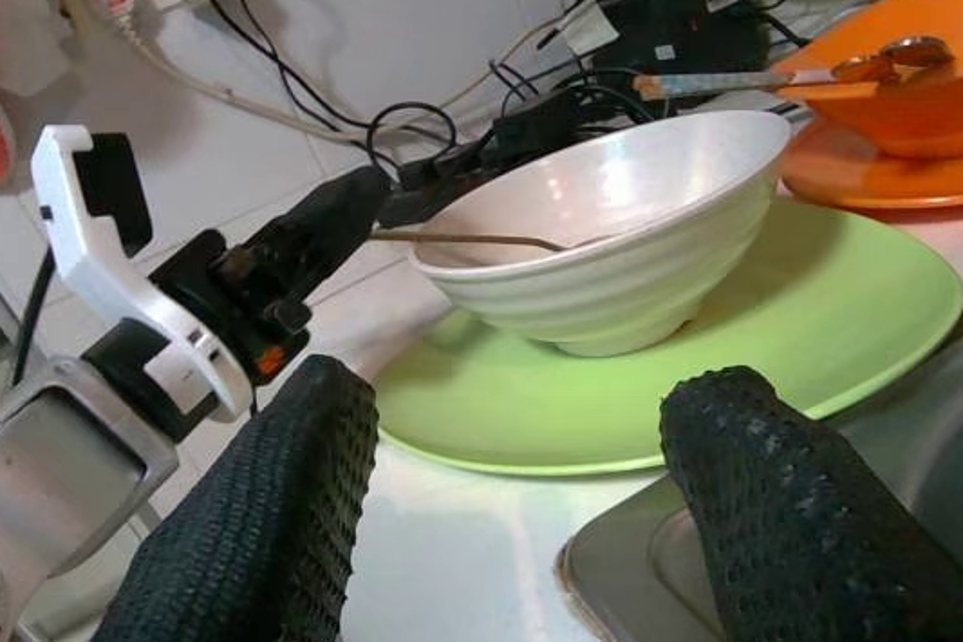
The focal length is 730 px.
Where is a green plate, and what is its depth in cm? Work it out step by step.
Location: (835, 302)
Endpoints: (404, 444), (942, 260)
Apparent span = √((942 - 404)² + (444 - 260)²) = 569 px
Physical span ≈ 20.9 cm
Depth = focal length · physical span / apparent span = 730 · 20.9 / 569 = 26.8 cm
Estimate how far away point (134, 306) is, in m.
0.253
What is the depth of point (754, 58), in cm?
66.4
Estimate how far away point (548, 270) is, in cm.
24.1
